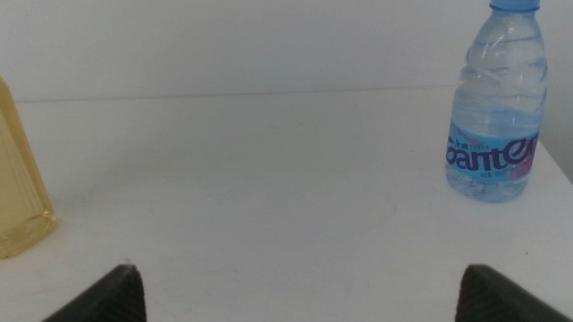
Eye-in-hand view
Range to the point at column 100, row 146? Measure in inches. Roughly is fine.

21

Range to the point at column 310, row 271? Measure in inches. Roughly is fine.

14

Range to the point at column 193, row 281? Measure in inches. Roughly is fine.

14

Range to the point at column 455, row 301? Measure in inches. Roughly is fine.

13

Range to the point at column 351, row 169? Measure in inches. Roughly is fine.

19

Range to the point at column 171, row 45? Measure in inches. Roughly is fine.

24

